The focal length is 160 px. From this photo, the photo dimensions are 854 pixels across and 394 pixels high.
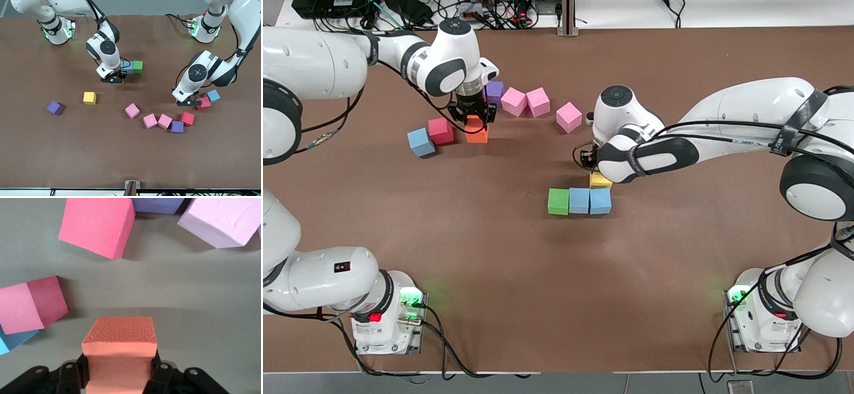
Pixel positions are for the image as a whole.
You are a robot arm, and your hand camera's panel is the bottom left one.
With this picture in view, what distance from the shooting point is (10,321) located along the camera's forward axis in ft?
0.651

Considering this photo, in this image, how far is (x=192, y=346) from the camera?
0.805 ft

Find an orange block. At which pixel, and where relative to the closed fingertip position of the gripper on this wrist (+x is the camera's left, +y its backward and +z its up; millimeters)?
[120, 355], offset (-1, 33, 14)

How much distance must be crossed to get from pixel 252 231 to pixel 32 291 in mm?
240

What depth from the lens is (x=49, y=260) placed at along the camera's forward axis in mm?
234

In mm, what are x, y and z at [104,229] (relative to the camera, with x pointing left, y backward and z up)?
(27, -157, 68)

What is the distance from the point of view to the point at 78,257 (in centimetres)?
22.8

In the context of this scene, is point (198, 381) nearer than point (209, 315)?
Yes

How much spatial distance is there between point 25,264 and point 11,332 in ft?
0.332

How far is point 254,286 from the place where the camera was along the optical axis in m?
0.213

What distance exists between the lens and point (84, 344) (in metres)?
0.128

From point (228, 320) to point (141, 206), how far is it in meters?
0.196

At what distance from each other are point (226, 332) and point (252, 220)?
0.511ft

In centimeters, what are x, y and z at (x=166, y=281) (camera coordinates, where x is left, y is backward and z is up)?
(-4.9, -22.3, 2.3)

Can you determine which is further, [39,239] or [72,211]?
[39,239]

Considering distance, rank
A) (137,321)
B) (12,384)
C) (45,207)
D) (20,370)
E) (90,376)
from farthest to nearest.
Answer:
(20,370)
(45,207)
(137,321)
(90,376)
(12,384)

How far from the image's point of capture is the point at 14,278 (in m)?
0.247

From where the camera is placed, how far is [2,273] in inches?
9.73
